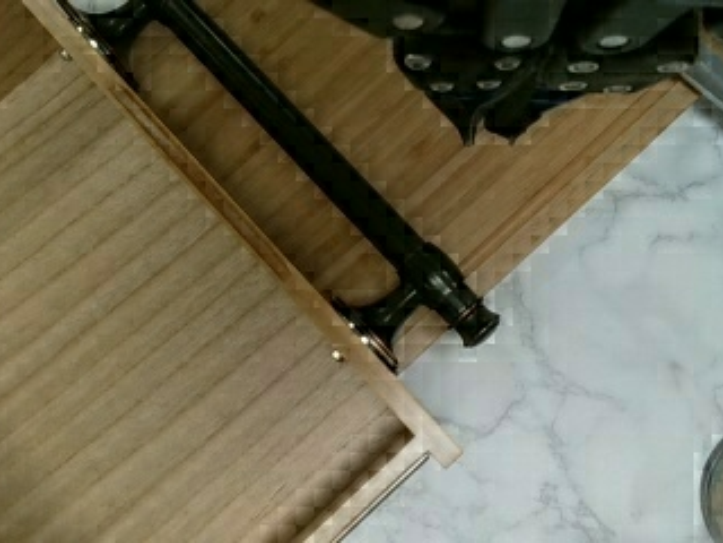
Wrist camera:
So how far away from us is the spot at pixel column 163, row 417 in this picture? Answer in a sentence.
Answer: The spot at pixel column 163, row 417 is at a depth of 42 cm.
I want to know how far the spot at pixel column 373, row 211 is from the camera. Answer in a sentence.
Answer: The range from the camera to the spot at pixel column 373, row 211 is 37 cm.
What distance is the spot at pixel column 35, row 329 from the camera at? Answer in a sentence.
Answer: The spot at pixel column 35, row 329 sits 43 cm from the camera.
